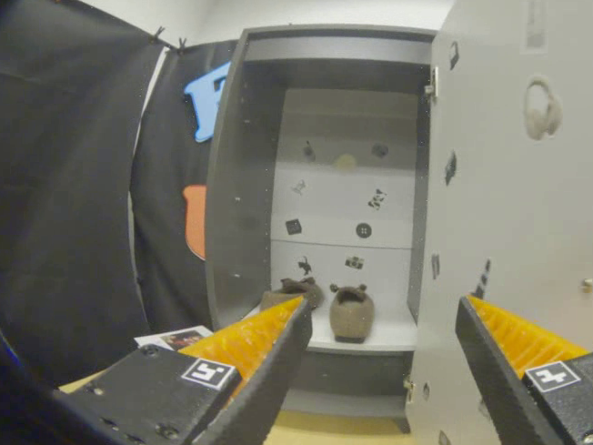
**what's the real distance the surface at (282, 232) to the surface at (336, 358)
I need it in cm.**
41.2cm

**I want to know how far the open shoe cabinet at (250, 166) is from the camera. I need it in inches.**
23.7in

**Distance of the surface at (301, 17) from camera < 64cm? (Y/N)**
N

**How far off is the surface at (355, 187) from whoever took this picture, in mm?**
676mm

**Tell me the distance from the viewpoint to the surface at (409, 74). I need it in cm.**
47.0cm

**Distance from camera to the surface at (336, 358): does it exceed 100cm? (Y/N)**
N

